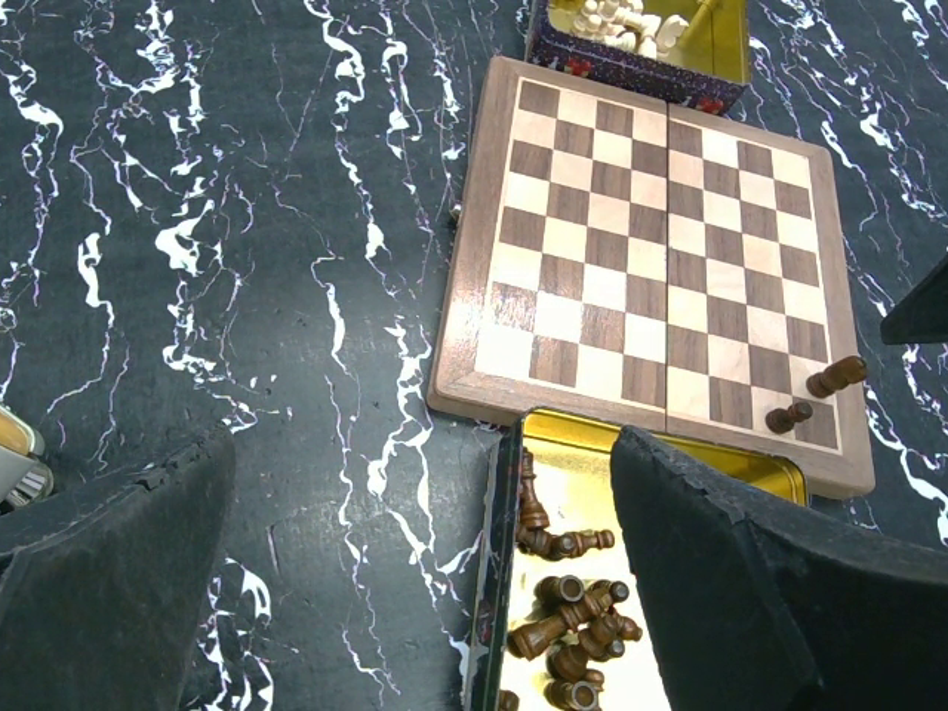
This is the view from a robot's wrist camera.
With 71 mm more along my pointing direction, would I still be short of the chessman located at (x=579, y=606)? nope
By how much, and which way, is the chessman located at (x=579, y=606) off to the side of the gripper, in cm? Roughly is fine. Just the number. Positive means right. +8
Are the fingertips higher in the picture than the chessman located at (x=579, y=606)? yep
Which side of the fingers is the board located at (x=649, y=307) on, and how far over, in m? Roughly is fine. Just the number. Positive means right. +0.15
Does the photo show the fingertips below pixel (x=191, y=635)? nope
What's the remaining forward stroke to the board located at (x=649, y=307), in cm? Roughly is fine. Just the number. 21
